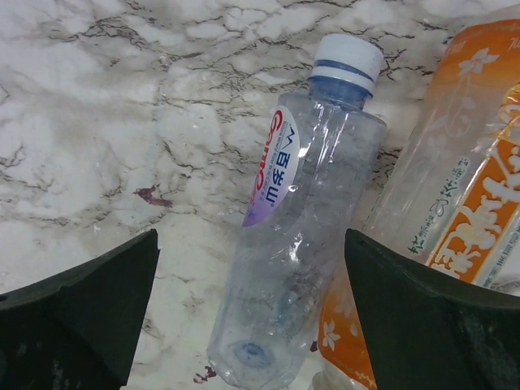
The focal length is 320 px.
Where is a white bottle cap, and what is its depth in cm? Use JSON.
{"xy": [358, 58], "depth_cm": 14.3}
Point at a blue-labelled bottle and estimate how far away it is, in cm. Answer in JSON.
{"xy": [322, 144], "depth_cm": 14.3}
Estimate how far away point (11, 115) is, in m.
0.220
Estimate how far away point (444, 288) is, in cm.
7.7
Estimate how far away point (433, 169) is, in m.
0.136
